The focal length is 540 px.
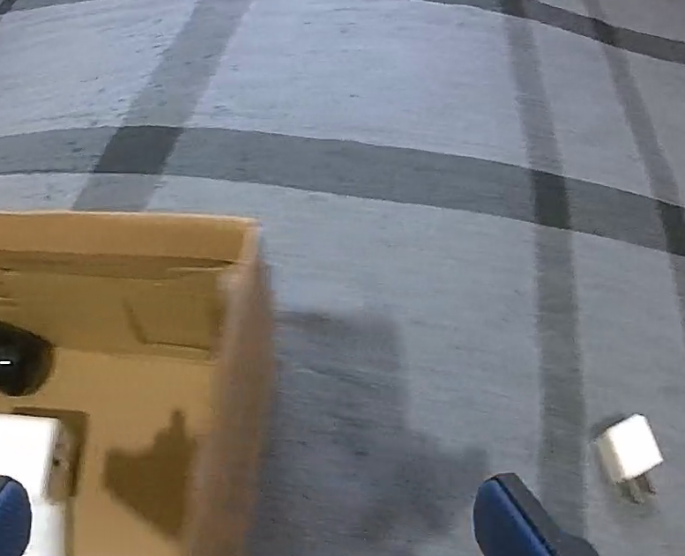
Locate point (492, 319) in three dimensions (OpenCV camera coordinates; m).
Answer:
(0.091, 0.024, 0.319)

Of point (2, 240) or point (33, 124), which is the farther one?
point (33, 124)

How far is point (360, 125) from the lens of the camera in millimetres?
410

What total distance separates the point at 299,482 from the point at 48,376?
158 millimetres

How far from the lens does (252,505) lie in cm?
24.0

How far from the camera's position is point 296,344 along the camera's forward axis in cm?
30.2

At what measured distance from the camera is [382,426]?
0.912ft

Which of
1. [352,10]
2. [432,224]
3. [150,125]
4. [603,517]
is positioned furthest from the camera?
[352,10]

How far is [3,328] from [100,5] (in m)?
0.44

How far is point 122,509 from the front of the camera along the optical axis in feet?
0.79

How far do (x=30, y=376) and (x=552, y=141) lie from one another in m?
0.42

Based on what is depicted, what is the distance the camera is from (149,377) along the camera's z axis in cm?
28.5

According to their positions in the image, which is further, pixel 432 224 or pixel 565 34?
pixel 565 34

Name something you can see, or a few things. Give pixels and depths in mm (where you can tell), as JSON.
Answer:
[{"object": "small white charger", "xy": [629, 452], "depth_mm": 255}, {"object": "white plug adapter", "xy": [5, 452], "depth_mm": 210}, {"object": "open cardboard box", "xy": [230, 417]}]

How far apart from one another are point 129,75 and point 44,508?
37.9 centimetres

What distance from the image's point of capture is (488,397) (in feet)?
0.95

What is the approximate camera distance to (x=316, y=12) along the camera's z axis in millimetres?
508

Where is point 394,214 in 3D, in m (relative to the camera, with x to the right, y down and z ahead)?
(0.035, -0.042, 0.361)
